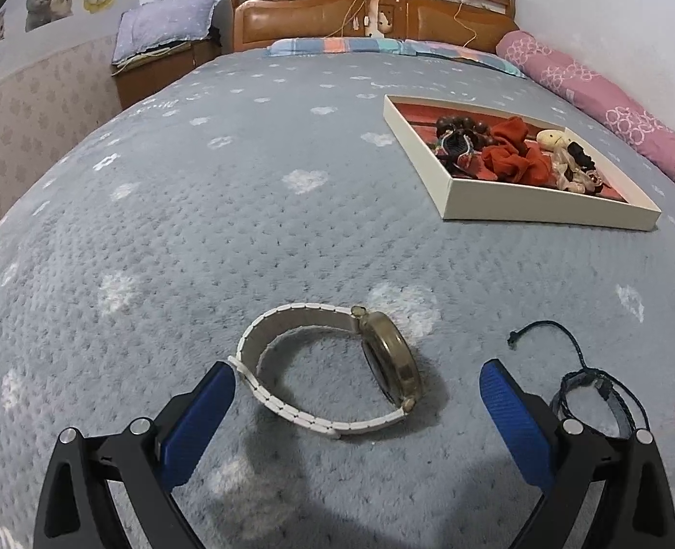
the blanket near (210, 224) minus the watch near (336, 369) depth	73 millimetres
farther of the spot at pixel (376, 42) and the spot at pixel (413, 525)	the spot at pixel (376, 42)
3D dist the spot at pixel (376, 42) to the watch near (336, 369)	1484 millimetres
further back: the spot at pixel (123, 411) or the spot at pixel (128, 312)	the spot at pixel (128, 312)
which nearer the spot at pixel (110, 393) or the spot at pixel (483, 230)	the spot at pixel (110, 393)
